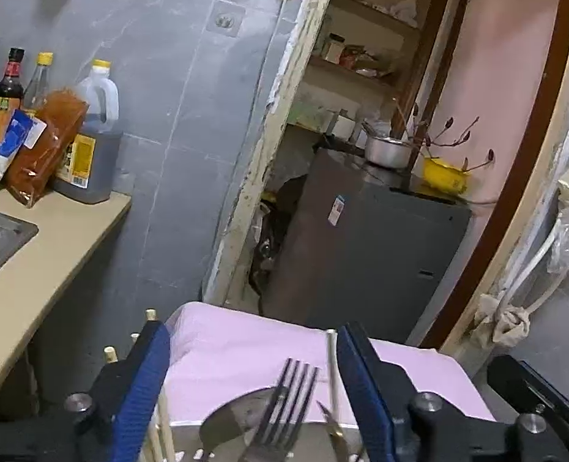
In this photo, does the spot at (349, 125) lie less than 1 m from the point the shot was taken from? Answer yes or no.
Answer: No.
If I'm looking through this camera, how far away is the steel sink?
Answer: 0.44 m.
